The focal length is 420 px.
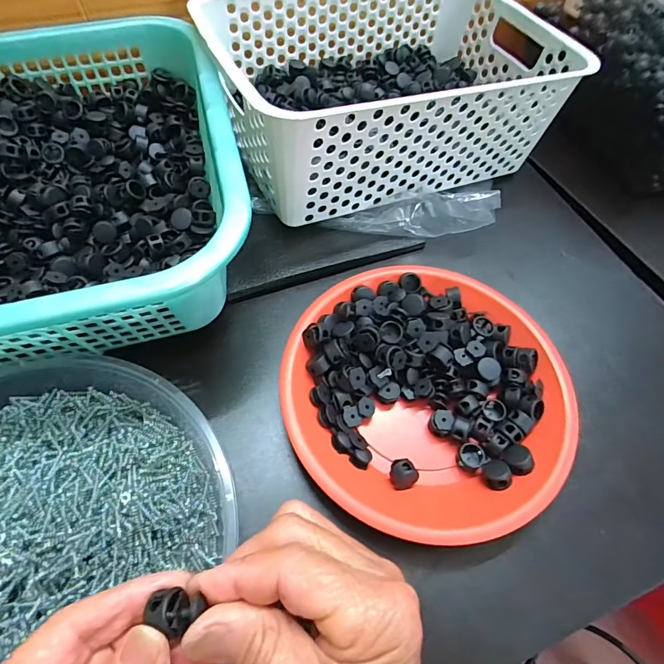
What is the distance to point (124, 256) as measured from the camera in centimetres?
32.6

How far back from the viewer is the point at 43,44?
0.344 metres

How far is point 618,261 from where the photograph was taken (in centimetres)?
38.0

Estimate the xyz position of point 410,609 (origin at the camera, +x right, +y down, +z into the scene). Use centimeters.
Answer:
(2.9, 10.1, 15.7)

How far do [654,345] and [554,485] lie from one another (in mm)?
167

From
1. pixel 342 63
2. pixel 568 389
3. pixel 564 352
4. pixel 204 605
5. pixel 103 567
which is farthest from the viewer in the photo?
pixel 342 63

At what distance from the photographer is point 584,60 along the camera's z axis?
34.7cm

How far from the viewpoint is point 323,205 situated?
1.156 ft

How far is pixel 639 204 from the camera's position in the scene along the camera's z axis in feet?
1.470

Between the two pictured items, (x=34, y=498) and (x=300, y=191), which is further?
(x=300, y=191)

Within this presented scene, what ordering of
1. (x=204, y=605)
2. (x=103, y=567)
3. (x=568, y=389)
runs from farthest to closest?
(x=568, y=389) → (x=103, y=567) → (x=204, y=605)

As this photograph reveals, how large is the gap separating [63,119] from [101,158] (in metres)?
0.047

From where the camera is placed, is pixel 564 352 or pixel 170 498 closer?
pixel 170 498

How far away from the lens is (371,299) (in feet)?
1.055

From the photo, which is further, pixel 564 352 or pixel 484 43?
pixel 484 43

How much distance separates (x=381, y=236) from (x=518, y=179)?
17.6cm

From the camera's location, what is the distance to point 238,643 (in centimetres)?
16.3

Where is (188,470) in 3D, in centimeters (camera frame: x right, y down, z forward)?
(-9.1, 8.8, 27.1)

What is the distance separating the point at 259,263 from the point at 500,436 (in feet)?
0.747

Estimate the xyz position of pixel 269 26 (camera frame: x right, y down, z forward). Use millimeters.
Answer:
(-59, -289, 390)

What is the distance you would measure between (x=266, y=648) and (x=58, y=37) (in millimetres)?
455

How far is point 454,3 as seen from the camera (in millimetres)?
436

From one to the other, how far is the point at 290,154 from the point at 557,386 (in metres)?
0.250
